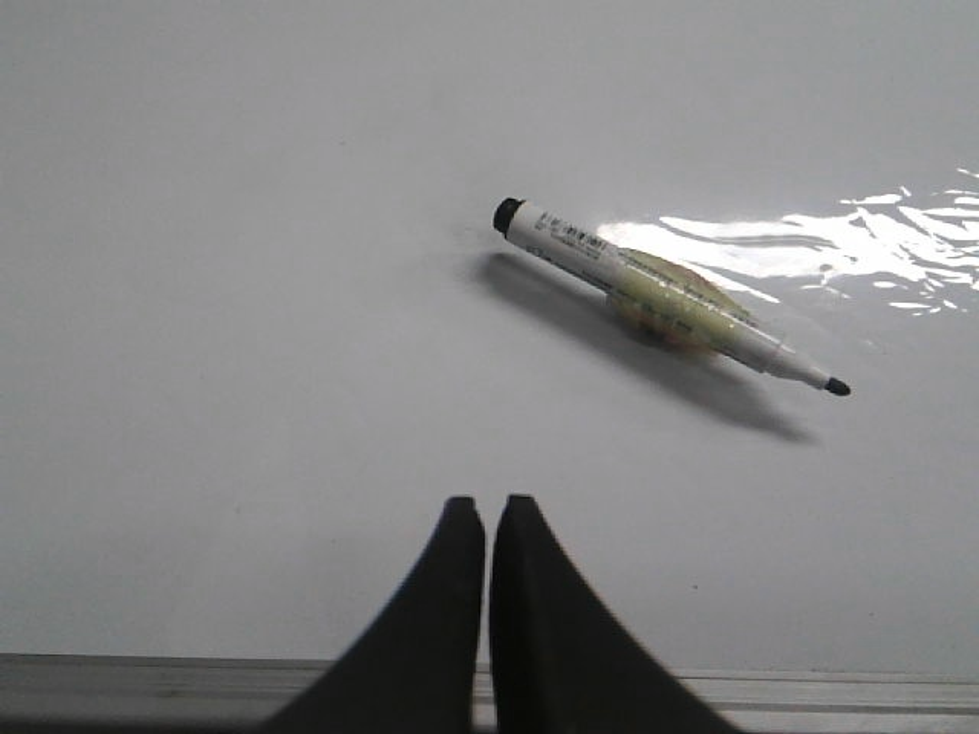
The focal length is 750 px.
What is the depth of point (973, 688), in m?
0.227
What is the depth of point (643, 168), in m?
0.301
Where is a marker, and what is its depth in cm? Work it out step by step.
Position in the image: (661, 297)
Opposite edges: (494, 222), (825, 370)
Apparent span = sqrt((825 - 494)^2 + (370 - 222)^2) = 363 px
Physical span ≈ 12.1 cm
Depth = focal length * physical span / apparent span = 750 * 12.1 / 363 = 25.0 cm
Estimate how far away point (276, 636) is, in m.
0.237
